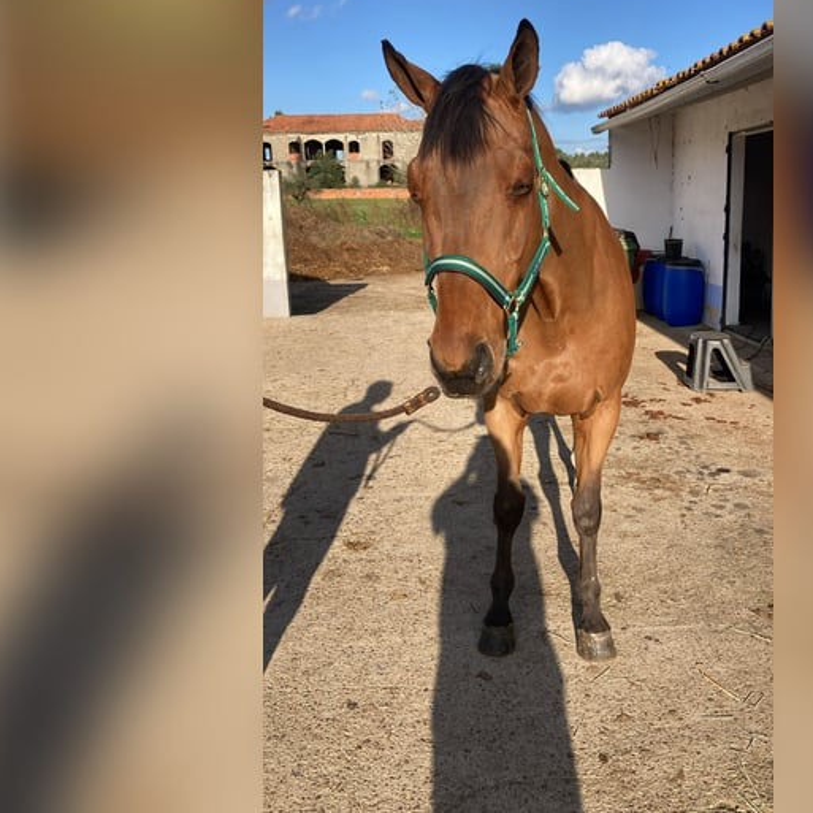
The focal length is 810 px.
Q: Please report the distance between the lens and the brown horse. In cm, please. No need to be exact. Return JSON.
A: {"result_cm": 227}
Q: For my lab report, what is the width of the brown horse? In cm, please. No need to be exact. Return JSON.
A: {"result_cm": 56}
